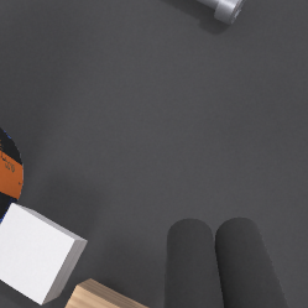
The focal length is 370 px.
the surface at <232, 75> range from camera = 22cm
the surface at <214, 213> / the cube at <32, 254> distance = 9cm
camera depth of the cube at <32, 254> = 16cm
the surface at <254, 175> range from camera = 20cm
